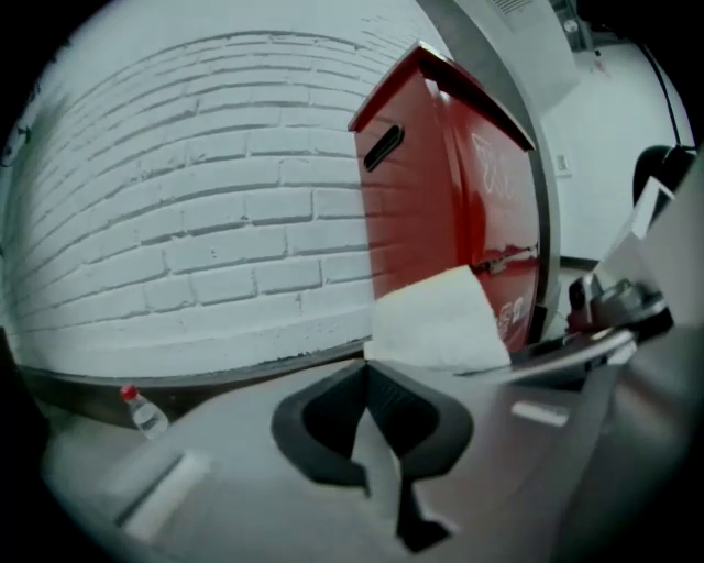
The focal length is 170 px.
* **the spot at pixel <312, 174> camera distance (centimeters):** 32.3
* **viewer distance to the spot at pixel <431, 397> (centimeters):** 5.6
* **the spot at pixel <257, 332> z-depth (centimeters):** 30.7
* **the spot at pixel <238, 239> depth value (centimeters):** 27.9
